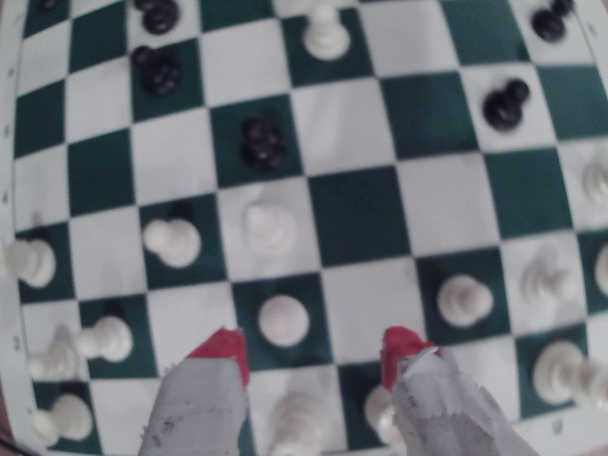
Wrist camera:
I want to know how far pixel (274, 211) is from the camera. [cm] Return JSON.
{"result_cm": 18.1}

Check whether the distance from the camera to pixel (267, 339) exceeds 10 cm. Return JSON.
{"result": true}

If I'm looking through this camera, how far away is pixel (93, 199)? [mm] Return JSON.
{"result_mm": 216}

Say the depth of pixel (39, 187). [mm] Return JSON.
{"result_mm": 219}

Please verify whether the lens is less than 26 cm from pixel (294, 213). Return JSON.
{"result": true}

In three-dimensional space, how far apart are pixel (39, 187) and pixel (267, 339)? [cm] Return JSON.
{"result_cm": 13.2}

